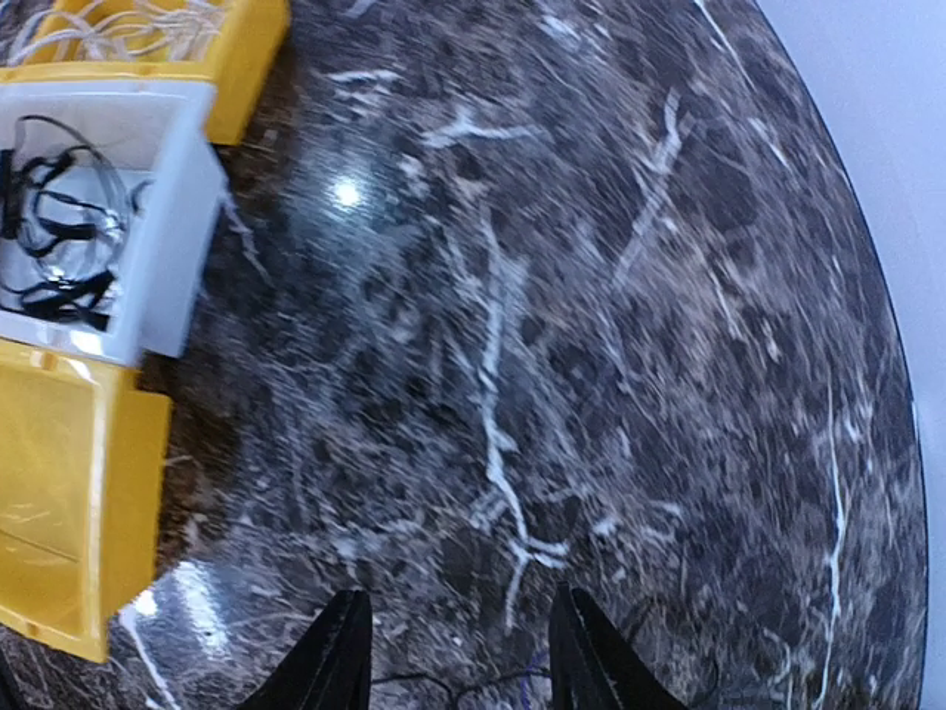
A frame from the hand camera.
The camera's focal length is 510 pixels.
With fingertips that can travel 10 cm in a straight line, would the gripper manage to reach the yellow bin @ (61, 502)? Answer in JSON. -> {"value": false}
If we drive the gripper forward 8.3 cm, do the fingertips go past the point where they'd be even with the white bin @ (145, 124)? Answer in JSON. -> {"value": false}
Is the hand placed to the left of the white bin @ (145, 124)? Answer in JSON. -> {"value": false}
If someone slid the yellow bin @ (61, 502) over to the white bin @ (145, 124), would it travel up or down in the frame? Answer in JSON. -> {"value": "up"}
